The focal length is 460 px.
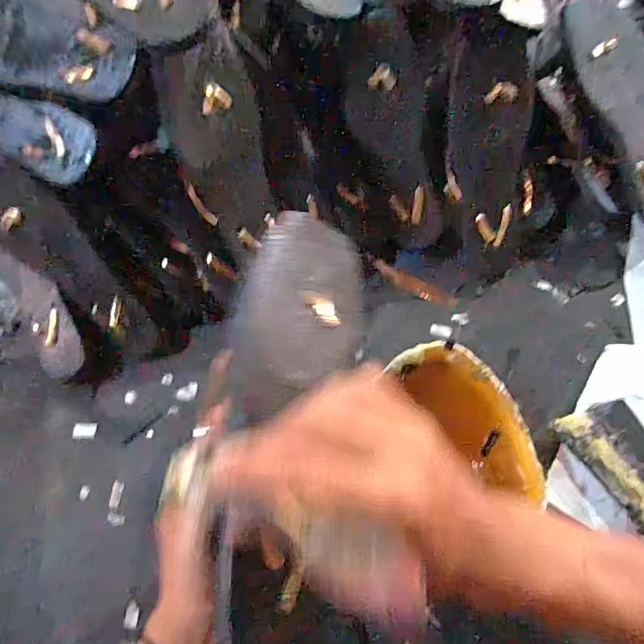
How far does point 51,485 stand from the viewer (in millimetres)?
543

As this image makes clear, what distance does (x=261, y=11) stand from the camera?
44.4cm

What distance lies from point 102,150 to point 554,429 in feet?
1.740

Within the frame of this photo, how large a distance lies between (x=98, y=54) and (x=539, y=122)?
0.450 m

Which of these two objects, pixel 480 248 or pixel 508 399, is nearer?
pixel 508 399

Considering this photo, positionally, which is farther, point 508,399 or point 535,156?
point 535,156

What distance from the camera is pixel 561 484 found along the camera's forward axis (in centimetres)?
45.6

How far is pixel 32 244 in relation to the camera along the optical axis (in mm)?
515

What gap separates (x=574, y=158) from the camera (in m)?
0.528

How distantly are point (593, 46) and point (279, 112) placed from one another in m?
0.350

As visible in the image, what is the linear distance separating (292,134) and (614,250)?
0.404 metres

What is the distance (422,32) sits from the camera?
0.471 meters

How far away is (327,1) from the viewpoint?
45.9 centimetres

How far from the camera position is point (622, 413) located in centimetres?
46.9

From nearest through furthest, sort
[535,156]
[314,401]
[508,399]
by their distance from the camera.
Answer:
[314,401] → [508,399] → [535,156]

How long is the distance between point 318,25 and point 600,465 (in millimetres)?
522

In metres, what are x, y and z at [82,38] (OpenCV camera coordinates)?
(-0.202, -0.242, 0.434)

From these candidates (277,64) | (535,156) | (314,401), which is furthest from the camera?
(535,156)

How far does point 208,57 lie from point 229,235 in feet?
0.526

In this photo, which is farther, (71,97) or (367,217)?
(367,217)

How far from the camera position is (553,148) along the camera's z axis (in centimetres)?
52.8

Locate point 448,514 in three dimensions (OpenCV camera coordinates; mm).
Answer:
(56, 84, 190)

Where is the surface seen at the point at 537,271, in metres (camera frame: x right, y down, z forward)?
(0.266, -0.061, 0.541)
